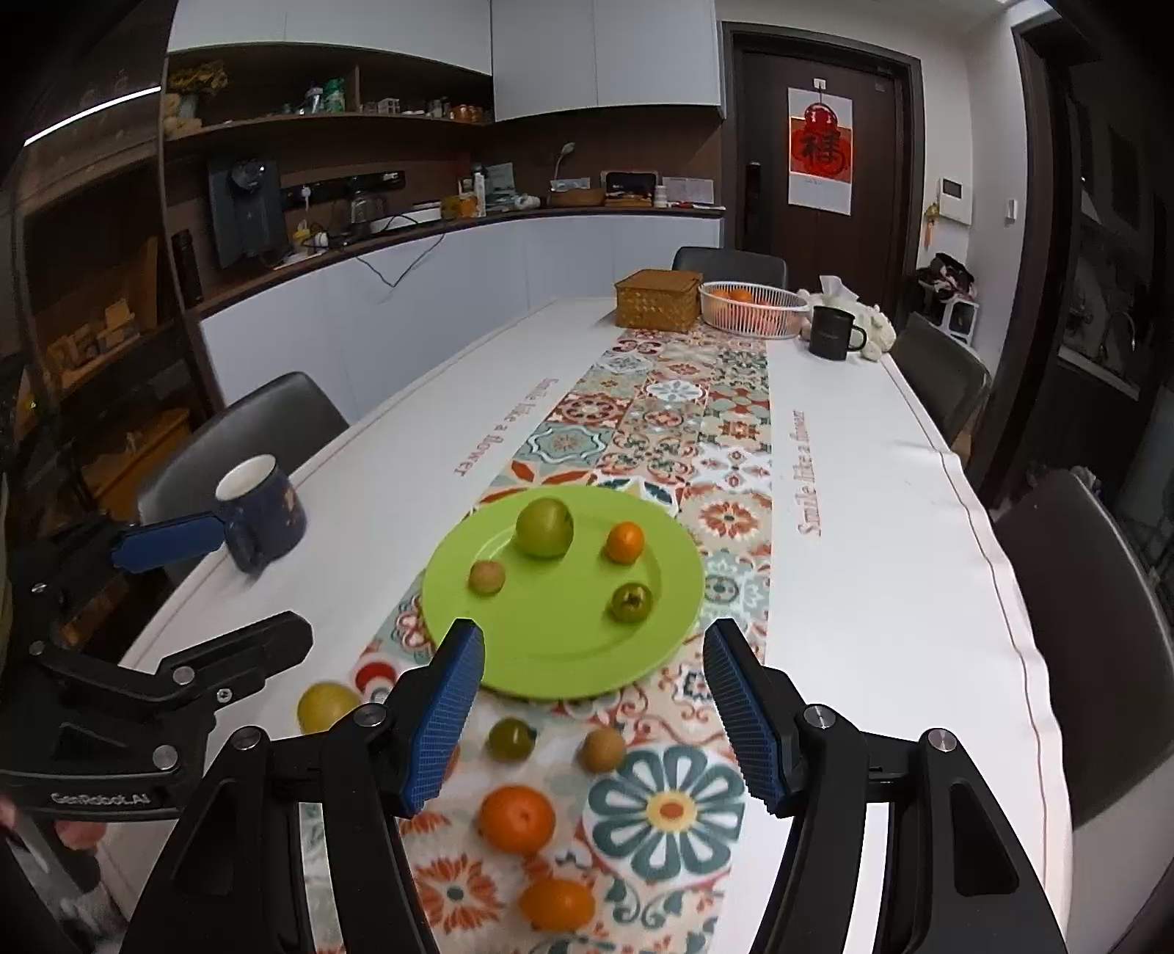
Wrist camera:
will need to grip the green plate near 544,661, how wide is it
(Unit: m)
It measures about 0.215 m.

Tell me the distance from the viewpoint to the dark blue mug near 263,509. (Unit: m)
0.356 m or so.

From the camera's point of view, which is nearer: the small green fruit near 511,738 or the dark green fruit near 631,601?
It looks like the small green fruit is nearer.

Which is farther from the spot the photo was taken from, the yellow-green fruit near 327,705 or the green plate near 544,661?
That would be the green plate.

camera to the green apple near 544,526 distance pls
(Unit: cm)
Estimated at 35.5 cm.

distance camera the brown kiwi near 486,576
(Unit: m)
0.335 m, roughly.

